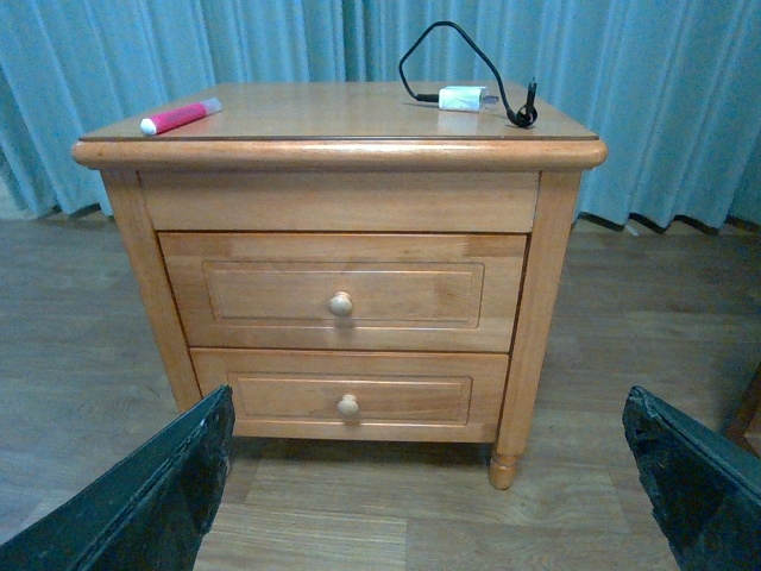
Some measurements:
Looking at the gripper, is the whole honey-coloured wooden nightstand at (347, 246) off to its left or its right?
To bring the tool in line with the whole honey-coloured wooden nightstand, nudge it left.
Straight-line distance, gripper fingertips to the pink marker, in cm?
The Euclidean distance from the gripper fingertips to the pink marker is 44.0 cm.
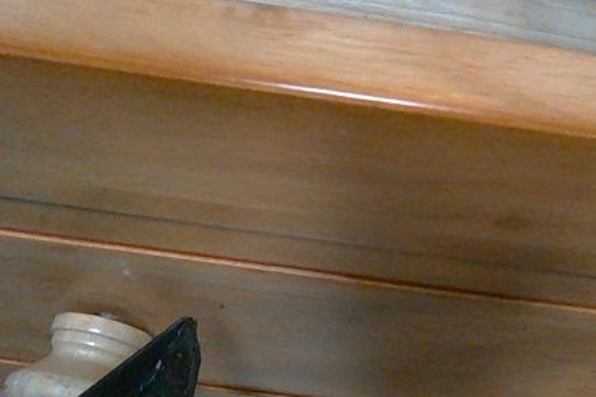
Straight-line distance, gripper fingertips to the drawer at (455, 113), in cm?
The Euclidean distance from the gripper fingertips to the drawer at (455, 113) is 4.6 cm.
